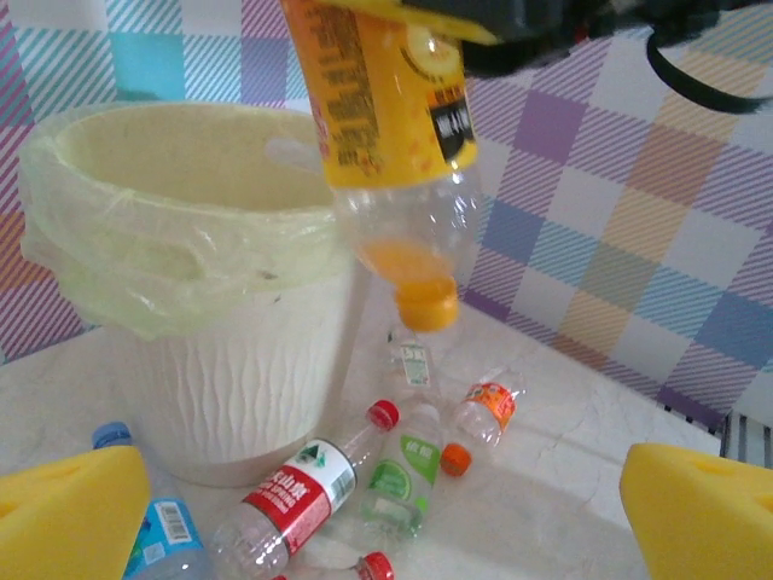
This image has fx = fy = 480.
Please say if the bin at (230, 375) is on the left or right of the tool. Going by the photo, left.
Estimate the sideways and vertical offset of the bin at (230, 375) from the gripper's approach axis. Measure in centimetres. It's 11.6 centimetres to the left and 14.7 centimetres down.
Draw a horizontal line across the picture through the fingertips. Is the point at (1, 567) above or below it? In the picture, the point at (1, 567) is below the fingertips.
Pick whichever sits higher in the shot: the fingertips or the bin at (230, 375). The bin at (230, 375) is higher in the shot.
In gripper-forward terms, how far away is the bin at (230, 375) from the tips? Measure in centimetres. About 23.4 centimetres along the axis.
